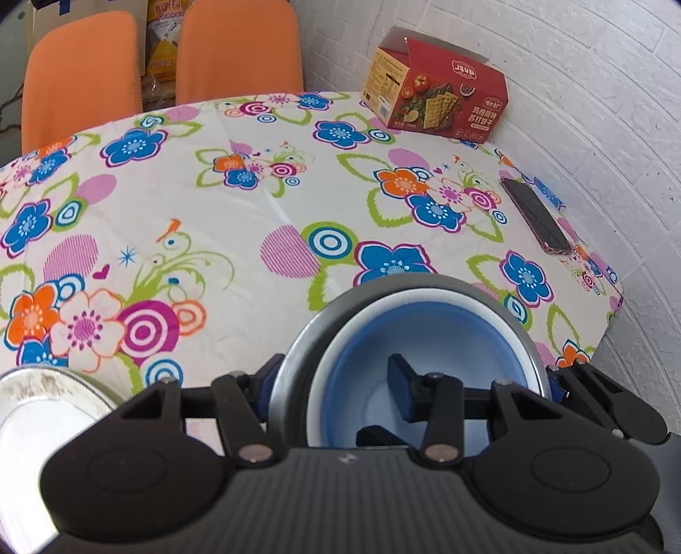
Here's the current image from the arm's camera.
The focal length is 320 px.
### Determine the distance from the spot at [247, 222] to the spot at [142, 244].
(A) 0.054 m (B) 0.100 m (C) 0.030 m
B

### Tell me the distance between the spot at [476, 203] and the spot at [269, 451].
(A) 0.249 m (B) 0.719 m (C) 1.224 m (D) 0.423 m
D

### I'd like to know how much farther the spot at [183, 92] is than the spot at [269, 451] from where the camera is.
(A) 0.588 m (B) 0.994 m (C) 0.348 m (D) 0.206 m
A

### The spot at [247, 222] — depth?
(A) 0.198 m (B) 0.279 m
B

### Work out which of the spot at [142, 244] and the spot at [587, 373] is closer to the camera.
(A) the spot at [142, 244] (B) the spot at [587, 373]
B

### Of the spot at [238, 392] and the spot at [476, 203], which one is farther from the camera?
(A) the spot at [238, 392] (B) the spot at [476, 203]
B

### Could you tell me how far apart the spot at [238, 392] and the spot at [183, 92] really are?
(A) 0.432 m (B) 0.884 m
B

